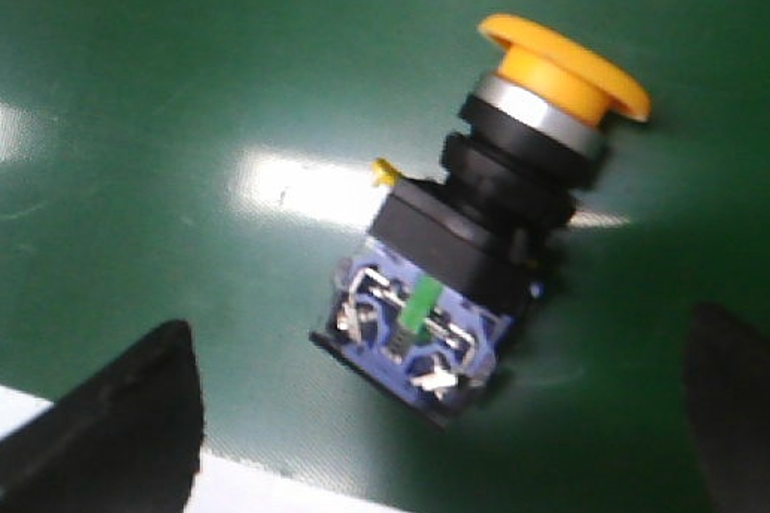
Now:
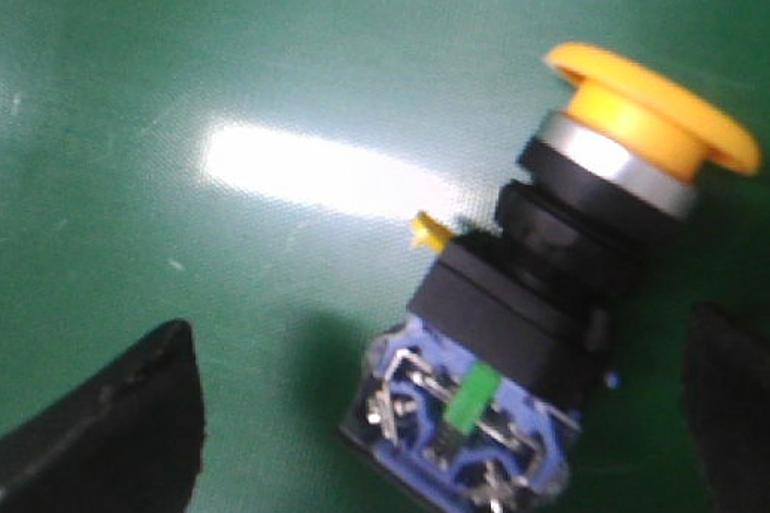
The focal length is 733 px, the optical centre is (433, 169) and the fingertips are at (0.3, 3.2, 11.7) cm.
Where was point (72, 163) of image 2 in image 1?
[100, 139]
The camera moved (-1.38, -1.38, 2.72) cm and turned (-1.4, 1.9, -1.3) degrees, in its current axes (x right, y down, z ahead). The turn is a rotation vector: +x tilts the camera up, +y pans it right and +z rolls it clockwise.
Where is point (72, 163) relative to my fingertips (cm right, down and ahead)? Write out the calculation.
Same point in image 1: (100, 139)
Lens distortion: small
Corrected for the turn = (100, 139) rotated by (1.4, -1.9, 1.3) degrees = (71, 112)
Shift in y = 112 − 163 = -51 px
Pixels from centre = 112 − 169 = -57 px
Depth = (focal length × move down − pixels from centre × move ahead) / shift = (733 × (-1.38) − (-57) × 2.72) / (-51) = (-1011.54 − (-155.04)) / (-51) = -856.5 / (-51) = 16.8 cm
Right of the camera = (x − centre x) × depth / focal length = (72 − 433) × 16.8 / 733 = -8.3 cm
Down from the camera = (y − centre y) × depth / focal length = (163 − 169) × 16.8 / 733 = -0.1 cm
Offset = (right, down, depth) − fingertips = (-8.3, -0.1, 16.8) − (0.3, 3.2, 11.7) = (-8.6, -3.3, 5.1) cm
Would the fingertips close on that exact spot? no
